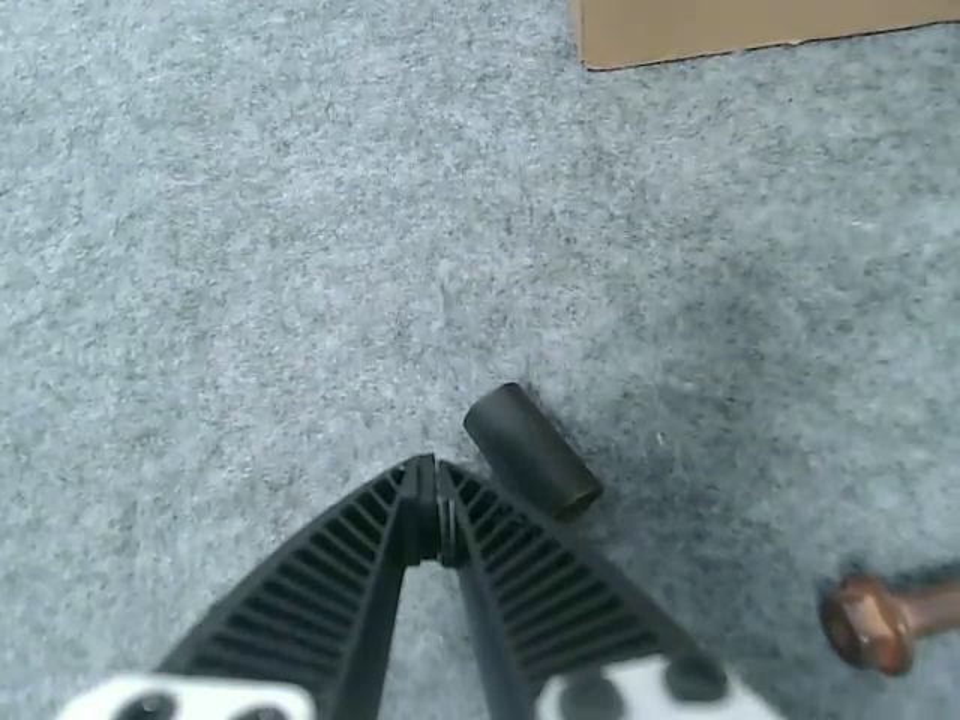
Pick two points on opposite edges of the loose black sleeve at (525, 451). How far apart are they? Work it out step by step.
Actual size ~ 3.6 cm
Edge pixels: (480, 398), (578, 515)
Size in pixels = sqrt((578 - 480)**2 + (515 - 398)**2) = 153 px
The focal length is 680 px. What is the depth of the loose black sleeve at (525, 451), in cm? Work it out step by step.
Depth = focal length * actual size / size in pixels = 680 * 3.6 / 153 = 16.0 cm
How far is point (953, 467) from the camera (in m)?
0.16
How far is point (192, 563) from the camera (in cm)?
17.5
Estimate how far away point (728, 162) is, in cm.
20.3
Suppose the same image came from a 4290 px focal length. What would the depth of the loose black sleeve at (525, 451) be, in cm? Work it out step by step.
Depth = focal length * actual size / size in pixels = 4290 * 3.6 / 153 = 100.9 cm
